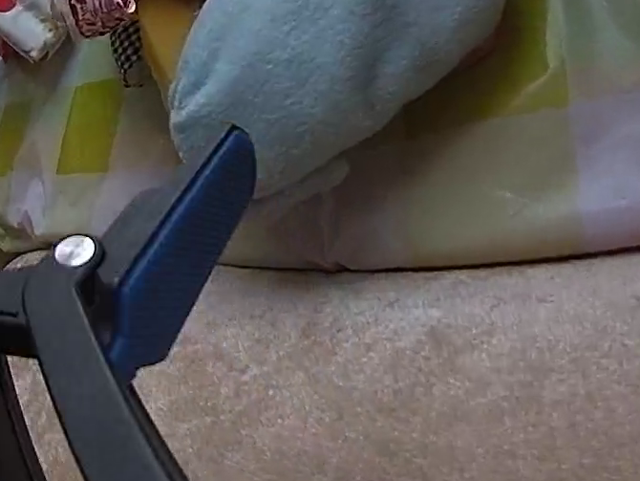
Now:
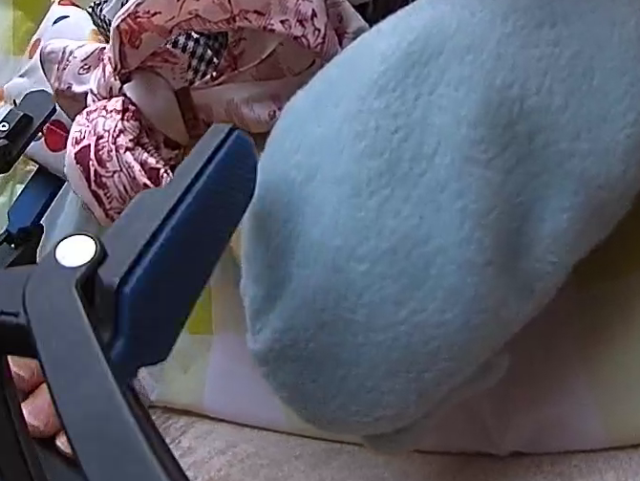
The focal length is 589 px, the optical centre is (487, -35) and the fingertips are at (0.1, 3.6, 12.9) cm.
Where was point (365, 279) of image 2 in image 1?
[267, 75]
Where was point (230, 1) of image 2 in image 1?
out of view
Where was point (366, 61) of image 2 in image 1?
out of view
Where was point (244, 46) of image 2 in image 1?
out of view
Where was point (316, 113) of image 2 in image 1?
out of view
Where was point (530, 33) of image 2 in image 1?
out of view
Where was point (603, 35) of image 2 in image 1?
out of view
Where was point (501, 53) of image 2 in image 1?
out of view
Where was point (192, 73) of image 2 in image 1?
out of view
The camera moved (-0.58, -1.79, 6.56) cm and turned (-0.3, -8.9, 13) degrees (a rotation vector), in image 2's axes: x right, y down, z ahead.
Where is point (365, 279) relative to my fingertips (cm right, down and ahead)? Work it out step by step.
Match in image 1: (267, 75)
Lens distortion: too large to triangulate
Depth by eye ≈ 9.6 cm
Right of the camera ≈ -2.3 cm
Down from the camera ≈ 5.8 cm
Offset = (right, down, depth) − fingertips = (-2.3, 5.8, 9.6) − (0.1, 3.6, 12.9) = (-2.4, 2.2, -3.3) cm
Is that point where the fingertips would close? maybe
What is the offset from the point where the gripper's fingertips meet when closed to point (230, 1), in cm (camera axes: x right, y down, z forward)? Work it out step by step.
Match in image 1: out of view, so can't triangulate
Depth by eye ≈ 15.6 cm
Right of the camera ≈ -7.3 cm
Down from the camera ≈ 1.0 cm
Offset = (right, down, depth) − fingertips = (-7.3, 1.0, 15.6) − (0.1, 3.6, 12.9) = (-7.4, -2.6, 2.7) cm
Is that point where the fingertips would close? no
